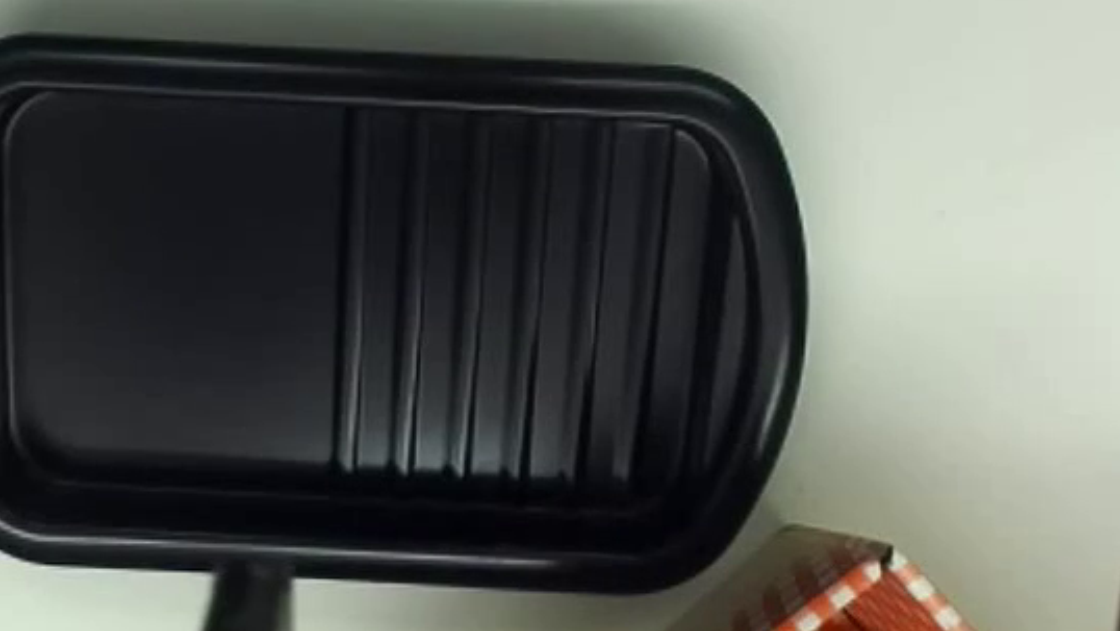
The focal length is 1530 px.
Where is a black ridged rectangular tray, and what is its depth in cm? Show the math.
Position in the image: (354, 309)
Edge pixels: (333, 574), (360, 54)
Size in the image = √((360 - 333)² + (574 - 54)²) = 521 px
Physical size ≈ 15.1 cm
Distance from the camera = focal length × physical size / size in the image = 1530 × 15.1 / 521 = 44.3 cm
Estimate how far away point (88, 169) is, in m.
0.44
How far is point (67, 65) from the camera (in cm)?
41.8
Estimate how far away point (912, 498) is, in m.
0.47
